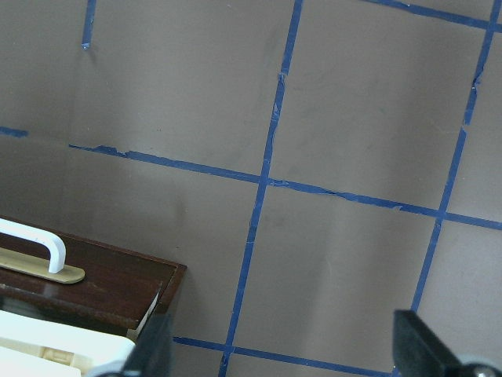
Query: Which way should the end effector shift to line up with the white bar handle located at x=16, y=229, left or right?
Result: For the white bar handle located at x=16, y=229, it's left.
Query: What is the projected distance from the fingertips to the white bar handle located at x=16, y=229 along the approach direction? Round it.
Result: 15 cm more.
